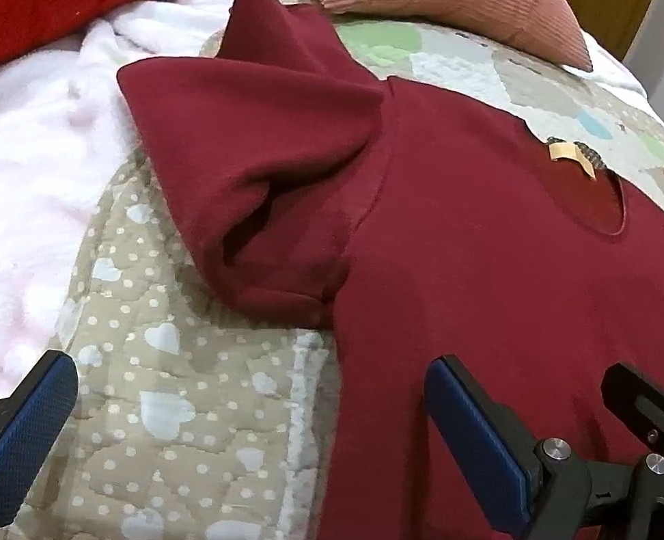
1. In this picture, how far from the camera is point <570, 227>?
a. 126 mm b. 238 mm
b
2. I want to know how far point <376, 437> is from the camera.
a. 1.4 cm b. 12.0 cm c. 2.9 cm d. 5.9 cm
b
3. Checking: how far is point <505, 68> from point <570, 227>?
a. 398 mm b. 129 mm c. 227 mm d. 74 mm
c
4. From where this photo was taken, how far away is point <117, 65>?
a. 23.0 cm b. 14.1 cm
a
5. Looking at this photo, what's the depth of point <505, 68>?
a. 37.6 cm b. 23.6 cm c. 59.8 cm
a
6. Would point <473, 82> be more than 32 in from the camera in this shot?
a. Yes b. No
b
